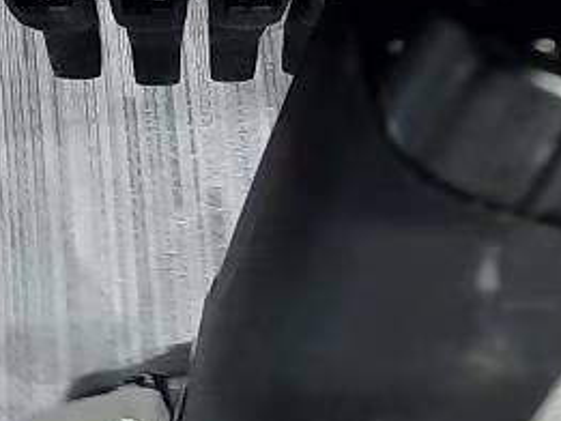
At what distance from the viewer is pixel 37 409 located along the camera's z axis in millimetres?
567

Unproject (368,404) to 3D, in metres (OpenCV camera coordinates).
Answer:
(0.009, 0.019, 0.069)

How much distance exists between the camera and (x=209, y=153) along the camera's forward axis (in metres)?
0.603

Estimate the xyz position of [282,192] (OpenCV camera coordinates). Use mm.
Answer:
(0, -2, 64)

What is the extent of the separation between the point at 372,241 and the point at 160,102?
564 mm

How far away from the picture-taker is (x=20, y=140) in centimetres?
58.0

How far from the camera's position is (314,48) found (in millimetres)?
64

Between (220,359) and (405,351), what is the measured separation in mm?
22

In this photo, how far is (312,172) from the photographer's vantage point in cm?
6.0

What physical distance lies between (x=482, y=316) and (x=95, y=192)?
55.8 centimetres

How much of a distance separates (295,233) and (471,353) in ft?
0.063

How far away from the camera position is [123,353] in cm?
57.9

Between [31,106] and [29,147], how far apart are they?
1.53 inches

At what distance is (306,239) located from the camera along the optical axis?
0.062m

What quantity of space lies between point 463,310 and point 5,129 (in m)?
0.590

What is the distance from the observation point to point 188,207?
59.7 cm

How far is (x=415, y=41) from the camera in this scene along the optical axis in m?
0.052

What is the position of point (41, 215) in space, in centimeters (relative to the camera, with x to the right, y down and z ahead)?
(-21.8, 0.5, 57.8)
